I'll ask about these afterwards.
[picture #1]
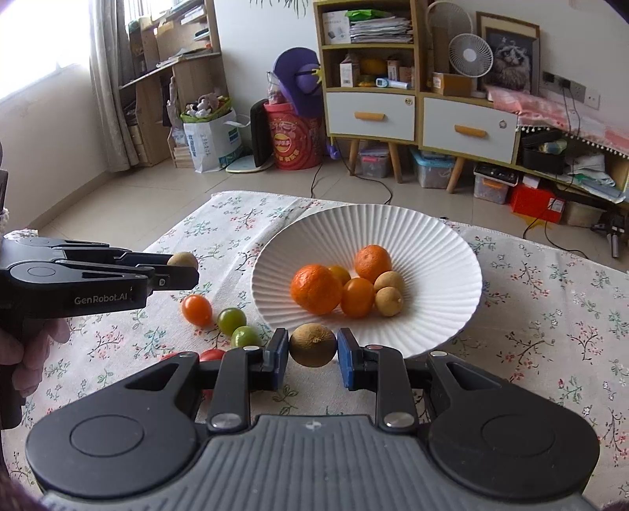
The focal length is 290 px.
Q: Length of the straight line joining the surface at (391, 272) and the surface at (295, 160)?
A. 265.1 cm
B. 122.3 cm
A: B
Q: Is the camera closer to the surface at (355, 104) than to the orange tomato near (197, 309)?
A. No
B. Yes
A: A
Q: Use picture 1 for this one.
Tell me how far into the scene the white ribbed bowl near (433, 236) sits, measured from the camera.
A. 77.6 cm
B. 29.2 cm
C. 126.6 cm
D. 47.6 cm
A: B
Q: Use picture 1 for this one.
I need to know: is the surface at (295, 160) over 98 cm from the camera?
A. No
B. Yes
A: B
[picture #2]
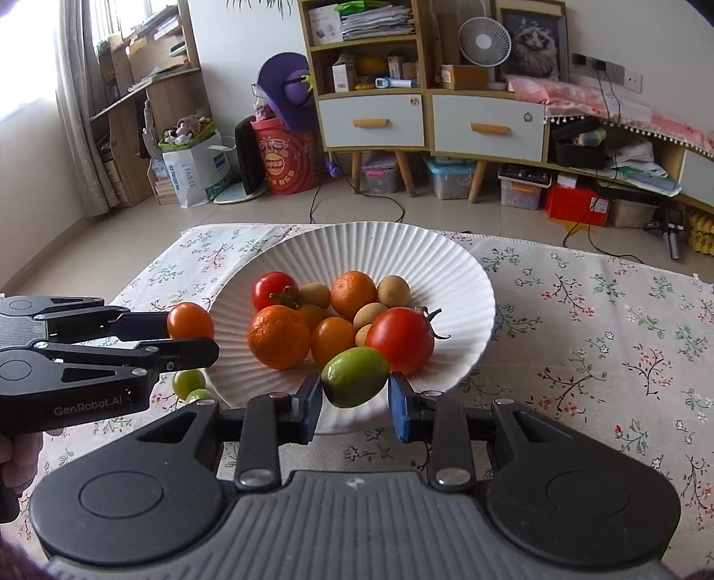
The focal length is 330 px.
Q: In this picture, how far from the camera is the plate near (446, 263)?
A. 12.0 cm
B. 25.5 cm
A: B
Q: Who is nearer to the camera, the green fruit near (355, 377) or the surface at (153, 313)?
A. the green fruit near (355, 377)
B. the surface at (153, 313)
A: A
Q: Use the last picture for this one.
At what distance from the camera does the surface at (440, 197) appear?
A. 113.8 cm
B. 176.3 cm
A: A
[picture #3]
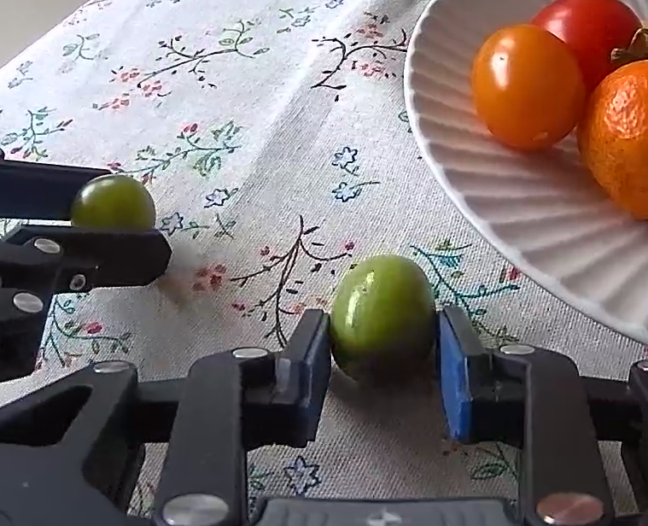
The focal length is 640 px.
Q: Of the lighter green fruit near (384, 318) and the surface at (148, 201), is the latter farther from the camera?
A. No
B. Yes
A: B
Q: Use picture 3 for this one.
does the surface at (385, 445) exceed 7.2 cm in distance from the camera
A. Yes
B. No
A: A
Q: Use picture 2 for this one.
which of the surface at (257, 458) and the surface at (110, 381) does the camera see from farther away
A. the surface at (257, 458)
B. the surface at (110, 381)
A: B
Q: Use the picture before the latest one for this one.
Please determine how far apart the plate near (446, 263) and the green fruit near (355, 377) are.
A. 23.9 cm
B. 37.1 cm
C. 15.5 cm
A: C
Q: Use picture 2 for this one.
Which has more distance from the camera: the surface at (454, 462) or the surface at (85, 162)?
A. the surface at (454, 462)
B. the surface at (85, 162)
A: B
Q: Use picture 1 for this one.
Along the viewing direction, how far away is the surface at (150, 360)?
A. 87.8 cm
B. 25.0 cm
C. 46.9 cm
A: B
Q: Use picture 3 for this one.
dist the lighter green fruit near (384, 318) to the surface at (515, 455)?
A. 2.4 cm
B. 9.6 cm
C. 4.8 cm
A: C
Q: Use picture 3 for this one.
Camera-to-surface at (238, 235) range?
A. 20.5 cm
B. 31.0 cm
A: A
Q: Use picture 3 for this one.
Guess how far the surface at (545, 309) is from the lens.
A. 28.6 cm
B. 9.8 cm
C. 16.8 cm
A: C
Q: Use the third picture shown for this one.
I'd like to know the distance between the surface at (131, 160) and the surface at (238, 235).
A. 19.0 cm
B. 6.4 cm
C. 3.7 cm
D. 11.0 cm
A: B
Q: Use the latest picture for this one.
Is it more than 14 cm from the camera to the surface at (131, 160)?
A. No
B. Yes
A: B
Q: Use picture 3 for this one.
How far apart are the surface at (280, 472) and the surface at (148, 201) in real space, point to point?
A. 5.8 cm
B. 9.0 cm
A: B
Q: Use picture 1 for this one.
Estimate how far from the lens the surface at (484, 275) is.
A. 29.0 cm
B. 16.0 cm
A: A
